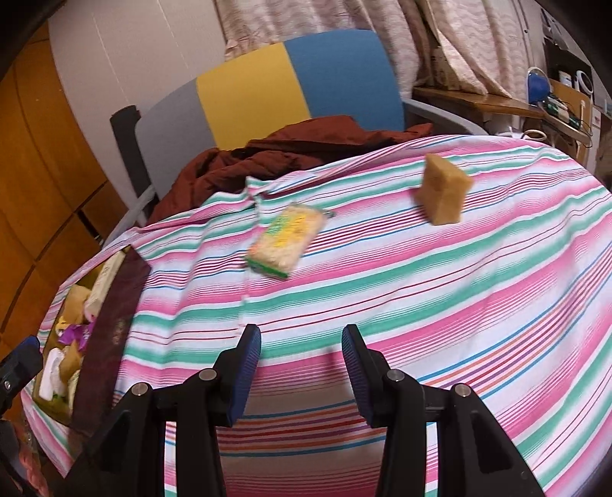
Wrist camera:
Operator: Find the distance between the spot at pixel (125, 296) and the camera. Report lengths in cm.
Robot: 24.6 cm
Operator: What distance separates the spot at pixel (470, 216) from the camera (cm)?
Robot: 21.1 cm
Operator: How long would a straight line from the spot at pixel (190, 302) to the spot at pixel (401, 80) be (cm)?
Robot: 115.9 cm
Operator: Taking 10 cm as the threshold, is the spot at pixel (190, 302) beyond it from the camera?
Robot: Yes
